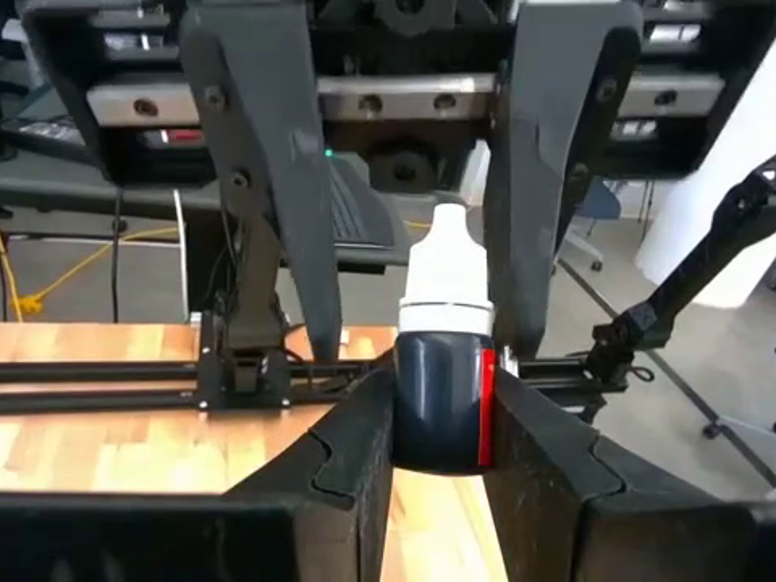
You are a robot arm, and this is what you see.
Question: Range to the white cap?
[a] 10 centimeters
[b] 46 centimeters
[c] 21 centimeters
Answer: a

